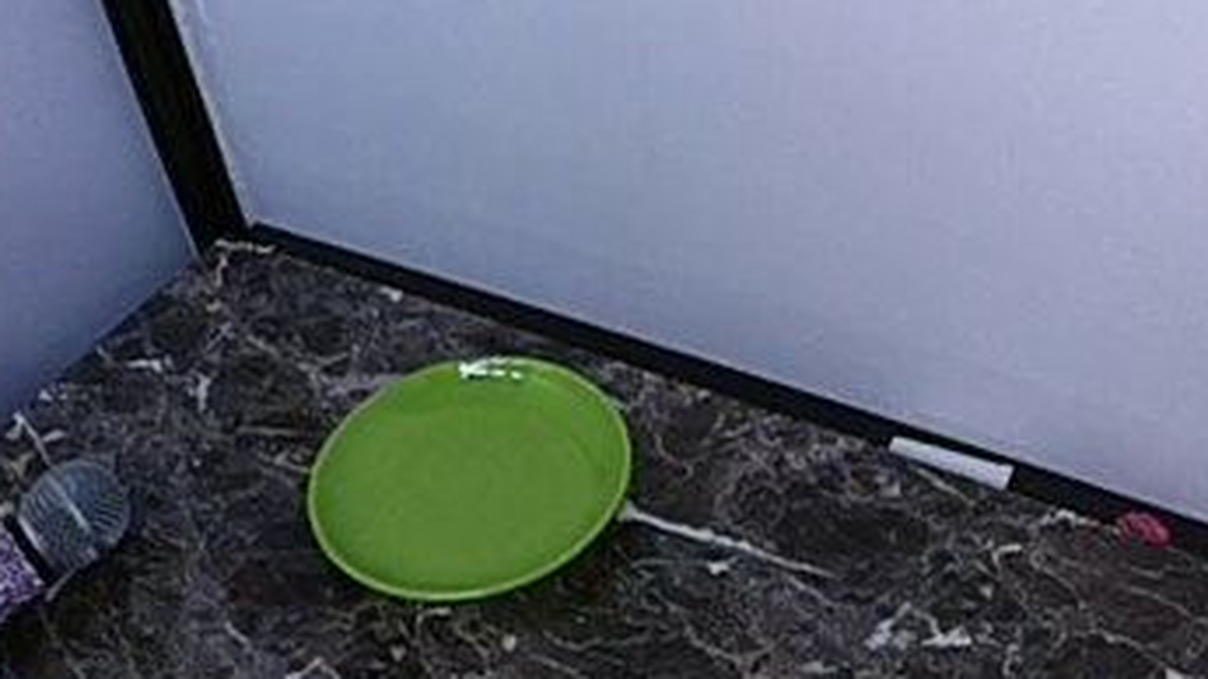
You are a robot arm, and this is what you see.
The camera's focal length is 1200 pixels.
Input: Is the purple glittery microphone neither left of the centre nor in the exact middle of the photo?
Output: No.
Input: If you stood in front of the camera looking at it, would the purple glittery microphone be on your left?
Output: No.
